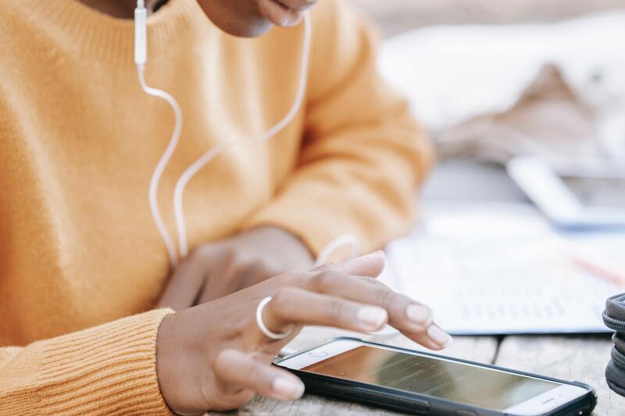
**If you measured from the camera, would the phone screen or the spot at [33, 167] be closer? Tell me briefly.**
the phone screen

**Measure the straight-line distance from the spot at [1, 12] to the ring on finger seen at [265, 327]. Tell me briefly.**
Approximately 0.281 metres.

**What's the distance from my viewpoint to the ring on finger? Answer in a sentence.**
It's 0.519 metres away.

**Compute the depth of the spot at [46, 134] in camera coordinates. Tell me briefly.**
Around 0.703 metres.

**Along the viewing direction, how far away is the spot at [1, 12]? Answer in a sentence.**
It's 0.673 metres away.

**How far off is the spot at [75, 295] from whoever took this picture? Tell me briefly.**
About 0.717 metres.

